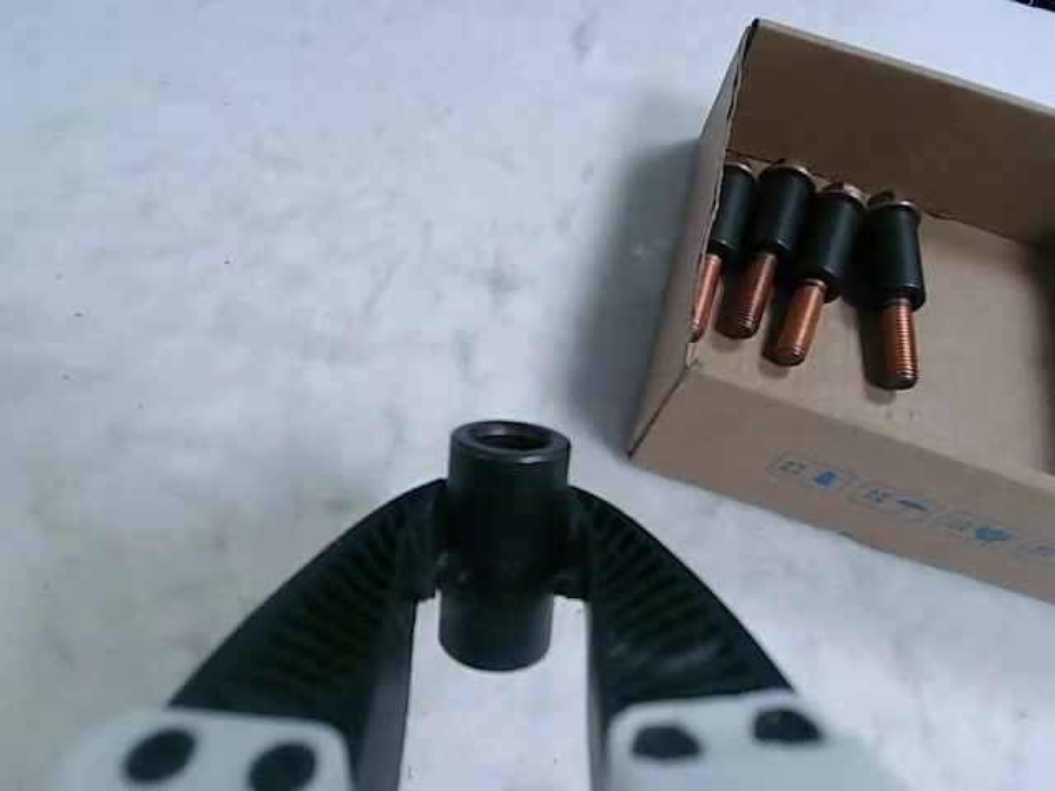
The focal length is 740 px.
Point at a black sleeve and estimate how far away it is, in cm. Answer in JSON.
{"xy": [498, 569], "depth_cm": 12.2}
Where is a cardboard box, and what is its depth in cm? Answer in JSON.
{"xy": [856, 478], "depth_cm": 18.5}
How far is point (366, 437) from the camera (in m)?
0.21
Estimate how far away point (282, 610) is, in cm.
9.8
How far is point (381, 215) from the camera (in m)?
0.25
